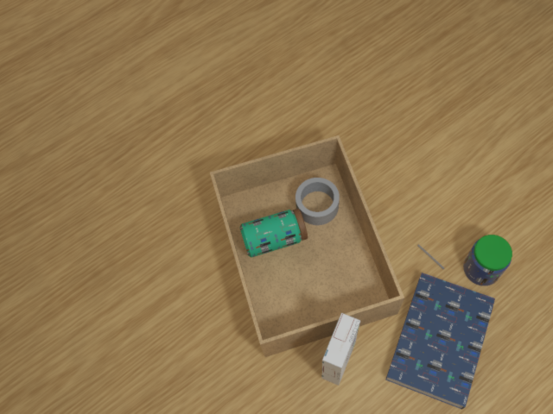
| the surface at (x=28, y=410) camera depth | 1.32 m |
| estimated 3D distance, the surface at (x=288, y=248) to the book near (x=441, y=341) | 0.39 m |
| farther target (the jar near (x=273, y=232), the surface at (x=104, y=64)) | the surface at (x=104, y=64) |
